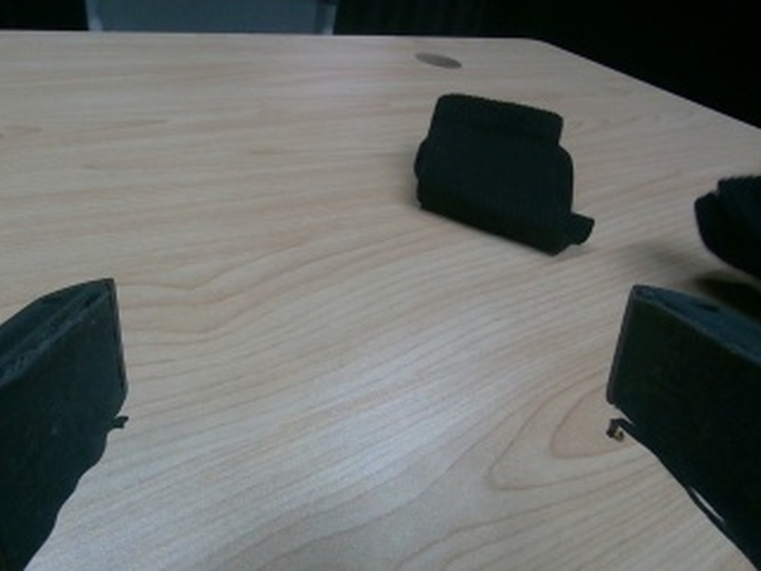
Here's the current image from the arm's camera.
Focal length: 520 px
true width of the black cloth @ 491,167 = 79 mm
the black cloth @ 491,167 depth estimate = 272 mm
